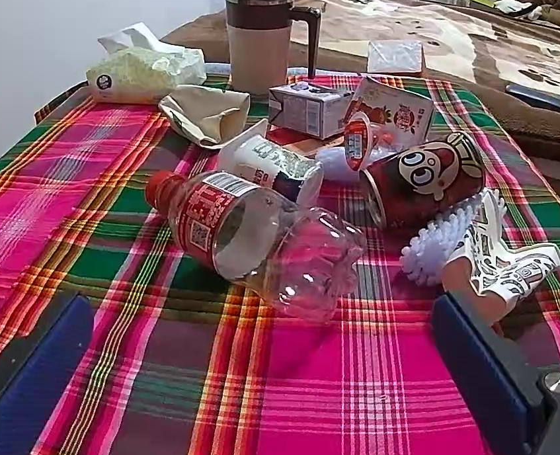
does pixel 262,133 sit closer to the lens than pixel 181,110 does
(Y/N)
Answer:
Y
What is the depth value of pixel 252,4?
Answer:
~41.9 centimetres
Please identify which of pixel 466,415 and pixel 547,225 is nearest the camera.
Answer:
pixel 466,415
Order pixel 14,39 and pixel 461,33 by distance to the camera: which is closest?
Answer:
pixel 14,39
